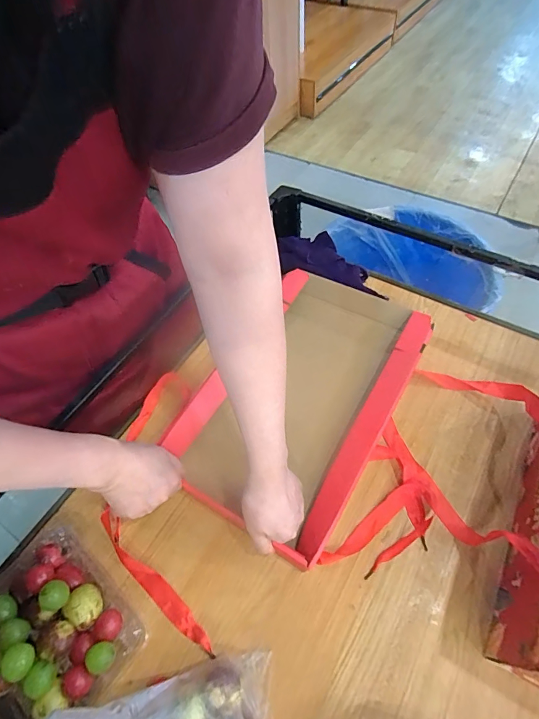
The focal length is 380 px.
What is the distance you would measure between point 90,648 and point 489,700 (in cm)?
42.4

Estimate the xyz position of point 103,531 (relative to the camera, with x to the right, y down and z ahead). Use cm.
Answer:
(-22.4, 23.2, 51.3)

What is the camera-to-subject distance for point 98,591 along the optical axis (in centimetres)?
44.8

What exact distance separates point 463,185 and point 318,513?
6.331 feet

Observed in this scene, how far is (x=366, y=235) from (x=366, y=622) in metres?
0.980

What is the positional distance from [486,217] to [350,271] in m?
1.455

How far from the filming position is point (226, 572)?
0.474 m

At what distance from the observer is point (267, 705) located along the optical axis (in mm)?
392

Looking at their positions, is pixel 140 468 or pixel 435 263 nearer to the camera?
pixel 140 468

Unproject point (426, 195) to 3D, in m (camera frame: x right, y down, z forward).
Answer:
(0.780, -0.817, 1.893)

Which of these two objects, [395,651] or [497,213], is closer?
[395,651]

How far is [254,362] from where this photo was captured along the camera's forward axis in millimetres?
343

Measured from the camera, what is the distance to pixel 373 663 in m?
0.420

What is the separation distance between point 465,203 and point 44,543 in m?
2.066

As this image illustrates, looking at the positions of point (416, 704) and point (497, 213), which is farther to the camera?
point (497, 213)

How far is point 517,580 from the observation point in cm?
41.3

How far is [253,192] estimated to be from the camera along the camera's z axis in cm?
27.3

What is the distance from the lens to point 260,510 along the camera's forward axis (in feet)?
1.382

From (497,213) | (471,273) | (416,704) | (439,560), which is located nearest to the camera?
(416,704)

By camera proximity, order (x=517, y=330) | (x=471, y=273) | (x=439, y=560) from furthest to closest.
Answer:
1. (x=471, y=273)
2. (x=517, y=330)
3. (x=439, y=560)

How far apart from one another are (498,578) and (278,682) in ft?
0.915

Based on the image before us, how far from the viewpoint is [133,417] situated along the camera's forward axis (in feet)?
1.905

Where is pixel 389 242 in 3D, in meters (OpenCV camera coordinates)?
(0.363, -0.352, 1.150)
